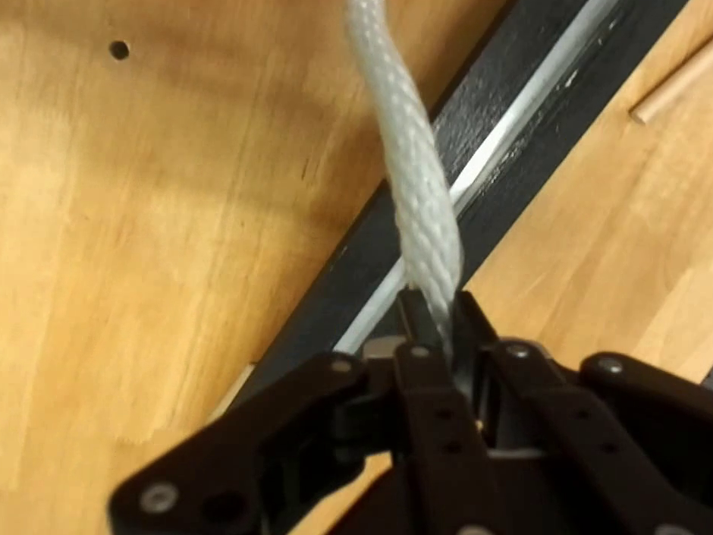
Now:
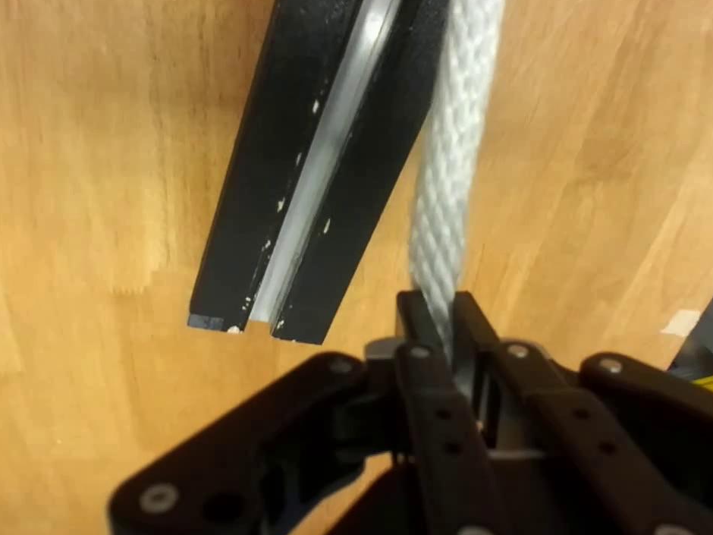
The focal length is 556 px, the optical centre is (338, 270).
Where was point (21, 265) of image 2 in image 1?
[51, 407]
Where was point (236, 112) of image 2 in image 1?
[256, 329]
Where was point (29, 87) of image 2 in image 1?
[112, 287]
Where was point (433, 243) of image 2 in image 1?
moved
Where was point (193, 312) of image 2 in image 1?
hidden
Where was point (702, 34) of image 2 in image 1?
[595, 338]
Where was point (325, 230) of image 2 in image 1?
hidden
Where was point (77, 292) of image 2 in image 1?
[88, 435]
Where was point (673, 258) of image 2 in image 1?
hidden
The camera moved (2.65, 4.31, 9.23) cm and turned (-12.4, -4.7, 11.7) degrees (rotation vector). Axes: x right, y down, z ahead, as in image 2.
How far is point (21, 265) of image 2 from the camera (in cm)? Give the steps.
In image 1: (51, 407)
Lens distortion: small
Without the rotation = (51, 407) rotated by (12.4, 4.7, -11.7) degrees = (135, 329)
Shift in x = 135 - 21 = 114 px
Pixels from centre = 135 - 338 = -203 px
Depth = (focal length * move right - pixels from centre * move ahead) / shift = (556 * 2.65 - (-203) * 9.23) / 114 = (1473.4 - (-1873.69)) / 114 = 3347.09 / 114 = 29.4 cm
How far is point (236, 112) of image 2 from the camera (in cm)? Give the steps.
In image 1: (256, 329)
Lens distortion: small
Without the rotation = (256, 329) rotated by (12.4, 4.7, -11.7) degrees = (303, 220)
Shift in y = 220 - 112 = 108 px
Pixels from centre = 220 - 270 = -50 px
Depth = (focal length * move down - pixels from centre * move ahead) / shift = (556 * 4.31 - (-50) * 9.23) / 108 = (2396.36 - (-461.5)) / 108 = 2857.86 / 108 = 26.5 cm
